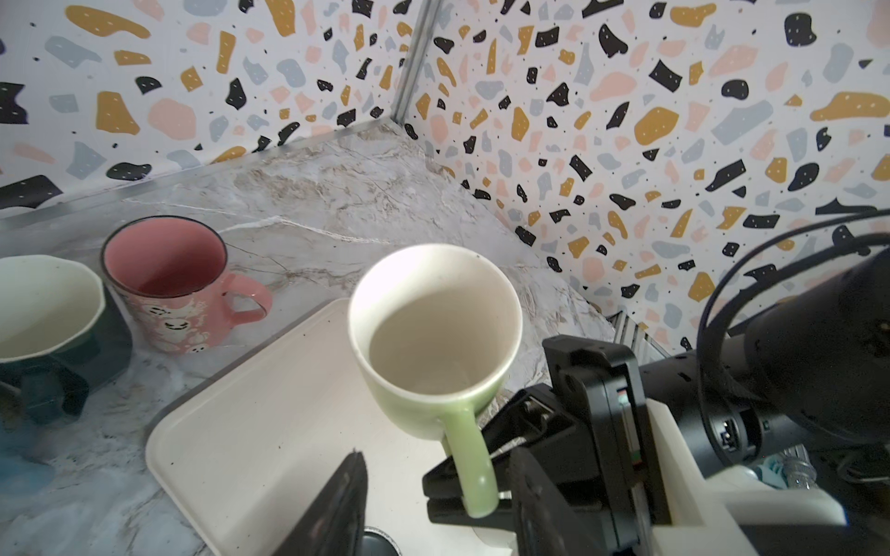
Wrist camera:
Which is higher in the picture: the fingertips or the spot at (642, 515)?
the fingertips
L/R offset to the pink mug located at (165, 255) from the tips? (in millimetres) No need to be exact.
266 to the left
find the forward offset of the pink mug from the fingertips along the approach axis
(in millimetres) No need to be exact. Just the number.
232
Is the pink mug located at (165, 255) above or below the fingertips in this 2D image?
above
